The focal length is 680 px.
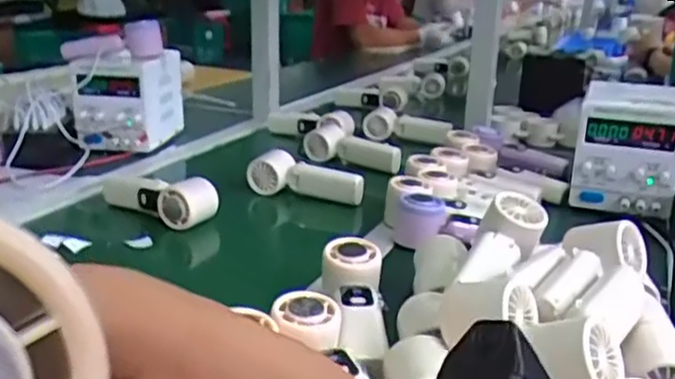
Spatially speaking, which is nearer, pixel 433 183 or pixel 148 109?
pixel 433 183

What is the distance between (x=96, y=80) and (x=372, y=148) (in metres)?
0.461

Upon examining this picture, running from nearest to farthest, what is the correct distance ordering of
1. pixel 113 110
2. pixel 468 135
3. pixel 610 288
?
pixel 610 288 → pixel 468 135 → pixel 113 110

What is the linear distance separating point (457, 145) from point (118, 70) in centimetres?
57.7

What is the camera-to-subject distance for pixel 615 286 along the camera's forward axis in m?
0.524

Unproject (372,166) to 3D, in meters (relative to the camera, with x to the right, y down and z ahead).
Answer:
(0.058, -0.039, 1.132)

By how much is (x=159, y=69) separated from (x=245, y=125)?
30.9 centimetres

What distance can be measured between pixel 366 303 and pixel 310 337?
0.302ft

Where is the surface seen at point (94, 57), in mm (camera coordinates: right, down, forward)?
(-393, -214, 1102)

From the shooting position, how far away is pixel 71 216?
1137 mm

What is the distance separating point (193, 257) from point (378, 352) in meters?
0.391

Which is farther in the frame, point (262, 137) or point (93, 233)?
point (262, 137)

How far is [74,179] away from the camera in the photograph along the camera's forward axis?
3.167ft

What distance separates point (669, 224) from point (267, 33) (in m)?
0.857

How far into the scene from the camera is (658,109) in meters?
0.832

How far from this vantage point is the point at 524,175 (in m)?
0.928

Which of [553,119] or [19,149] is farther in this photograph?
[553,119]

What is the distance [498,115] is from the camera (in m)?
1.249

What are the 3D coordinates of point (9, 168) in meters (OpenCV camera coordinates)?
(-0.494, -0.032, 1.024)

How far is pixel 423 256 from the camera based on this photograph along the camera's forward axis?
0.644m

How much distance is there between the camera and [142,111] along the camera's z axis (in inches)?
44.80

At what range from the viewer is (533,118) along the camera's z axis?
3.915 feet

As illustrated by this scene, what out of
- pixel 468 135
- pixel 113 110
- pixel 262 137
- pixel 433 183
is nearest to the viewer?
pixel 433 183
